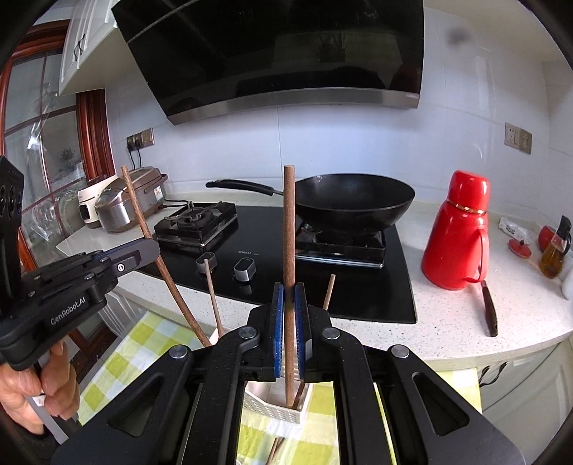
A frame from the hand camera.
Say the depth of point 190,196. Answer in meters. About 0.97 m
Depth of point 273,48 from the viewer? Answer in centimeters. About 44 cm
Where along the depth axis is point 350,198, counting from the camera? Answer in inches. About 23 in
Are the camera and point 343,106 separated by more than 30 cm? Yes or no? Yes
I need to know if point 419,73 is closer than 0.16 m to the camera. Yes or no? No
